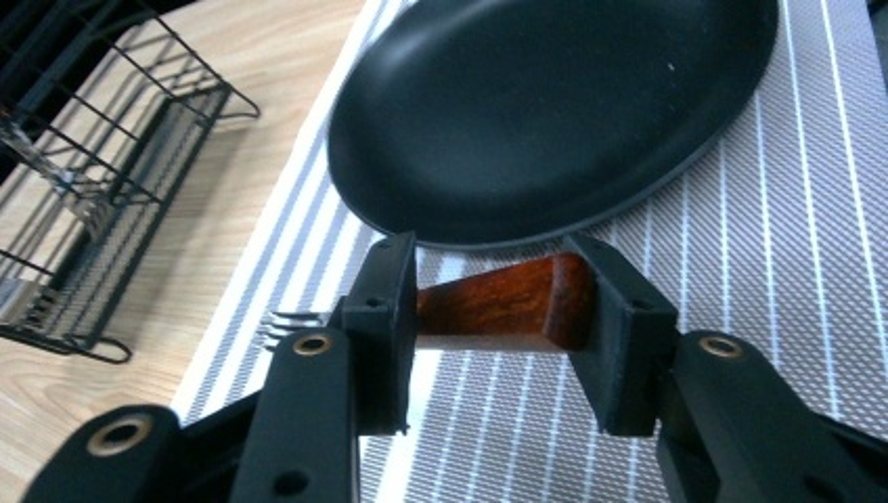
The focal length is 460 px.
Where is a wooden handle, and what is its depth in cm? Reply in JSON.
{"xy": [493, 304], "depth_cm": 9.3}
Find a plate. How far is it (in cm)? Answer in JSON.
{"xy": [556, 116], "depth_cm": 21.6}
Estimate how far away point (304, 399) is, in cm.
6.0
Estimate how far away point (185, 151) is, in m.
0.38
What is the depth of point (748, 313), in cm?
14.8
